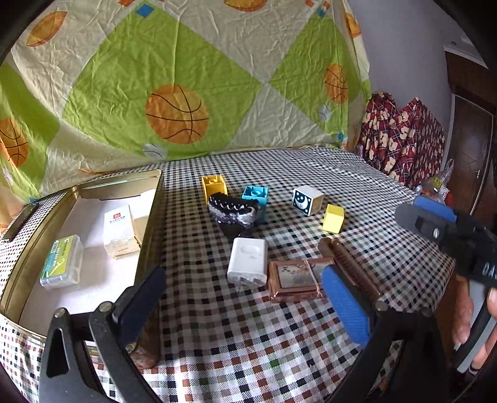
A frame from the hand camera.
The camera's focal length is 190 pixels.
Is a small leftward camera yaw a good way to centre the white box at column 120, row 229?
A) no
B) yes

B

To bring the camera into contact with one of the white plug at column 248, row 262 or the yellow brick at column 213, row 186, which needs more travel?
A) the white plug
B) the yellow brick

B

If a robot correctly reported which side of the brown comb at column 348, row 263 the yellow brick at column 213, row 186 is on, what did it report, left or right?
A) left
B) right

A

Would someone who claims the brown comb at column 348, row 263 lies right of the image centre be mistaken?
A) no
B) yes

A

